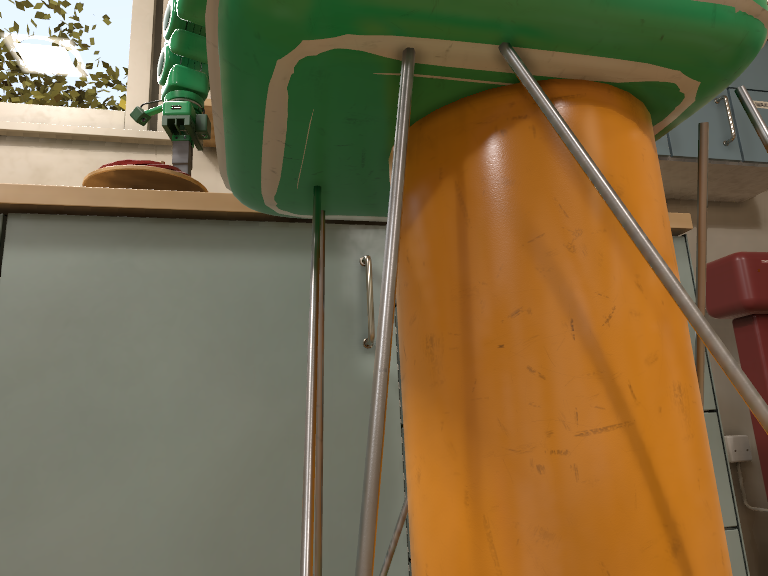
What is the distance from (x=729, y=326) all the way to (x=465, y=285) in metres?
1.739

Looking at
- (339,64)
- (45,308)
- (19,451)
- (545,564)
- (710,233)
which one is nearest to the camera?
(545,564)

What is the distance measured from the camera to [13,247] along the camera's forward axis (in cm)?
79.6

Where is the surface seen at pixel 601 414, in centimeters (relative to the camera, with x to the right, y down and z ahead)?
(10.0, 5.8, 26.8)

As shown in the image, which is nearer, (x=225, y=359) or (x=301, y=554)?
(x=301, y=554)

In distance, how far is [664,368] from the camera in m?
0.284

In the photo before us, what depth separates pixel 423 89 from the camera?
0.312 metres

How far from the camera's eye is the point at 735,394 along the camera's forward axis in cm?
167.5

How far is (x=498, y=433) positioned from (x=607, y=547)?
66mm

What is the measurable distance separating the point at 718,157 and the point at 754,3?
145.1 centimetres

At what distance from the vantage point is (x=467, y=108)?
319 mm

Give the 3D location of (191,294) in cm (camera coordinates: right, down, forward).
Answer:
(-27.6, 0.9, 83.4)

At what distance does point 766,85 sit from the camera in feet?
5.439

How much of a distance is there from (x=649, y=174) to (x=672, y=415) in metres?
0.130

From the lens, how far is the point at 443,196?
318 mm

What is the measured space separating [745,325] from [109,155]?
5.552ft

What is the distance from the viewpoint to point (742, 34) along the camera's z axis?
0.303 m

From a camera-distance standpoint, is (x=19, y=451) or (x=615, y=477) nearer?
(x=615, y=477)

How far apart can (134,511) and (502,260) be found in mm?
668

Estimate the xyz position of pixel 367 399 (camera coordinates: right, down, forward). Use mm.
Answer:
(-24, 164, 854)

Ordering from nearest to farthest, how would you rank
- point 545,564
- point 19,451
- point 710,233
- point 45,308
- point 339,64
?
1. point 545,564
2. point 339,64
3. point 19,451
4. point 45,308
5. point 710,233

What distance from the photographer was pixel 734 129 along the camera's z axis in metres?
1.540

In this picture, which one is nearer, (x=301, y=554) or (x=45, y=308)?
(x=301, y=554)
